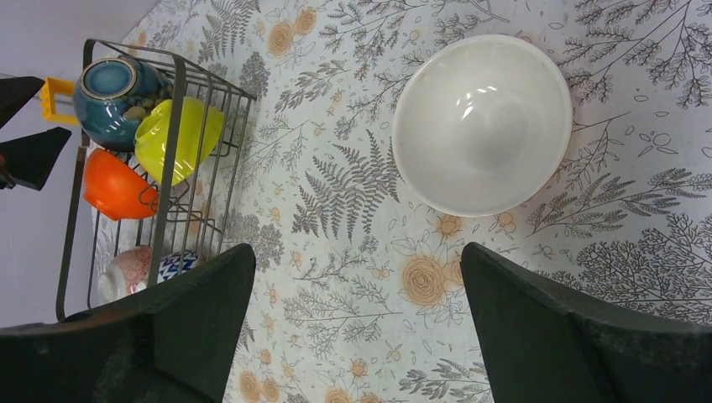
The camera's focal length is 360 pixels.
Prompt: Could you estimate how far the spot at pixel <678, 32> is from the camera in centimeters? Use a full sentence.
Response: From the viewpoint of this photo, the spot at pixel <678, 32> is 21.8 cm away.

Prompt: If I'm looking through this camera, how far away is the spot at pixel <450, 322> in centimeters? Use a full sentence.
Response: From the lens, the spot at pixel <450, 322> is about 30.4 cm away.

Prompt: At what distance from the camera does the spot at pixel <480, 72> appear in centimeters? Use a full sentence.
Response: The range from the camera to the spot at pixel <480, 72> is 25.3 cm.

Prompt: Which one is closer up, the spot at pixel <263, 378> or the spot at pixel <528, 220>? Use a full sentence.
Response: The spot at pixel <263, 378> and the spot at pixel <528, 220> differ in depth, and the closer of them is the spot at pixel <528, 220>.

